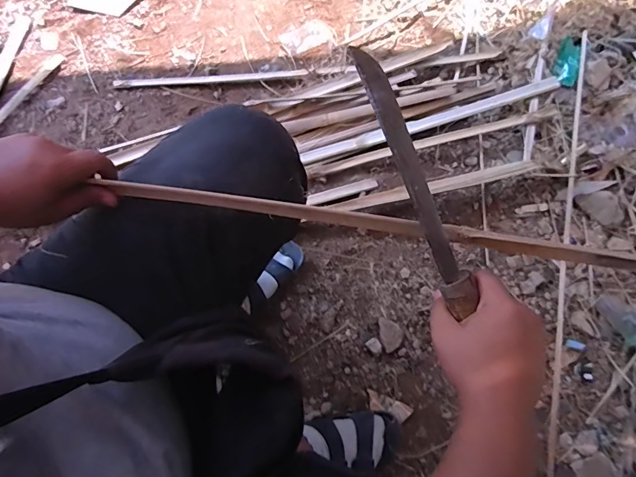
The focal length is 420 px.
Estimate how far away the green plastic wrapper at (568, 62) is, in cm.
93.7
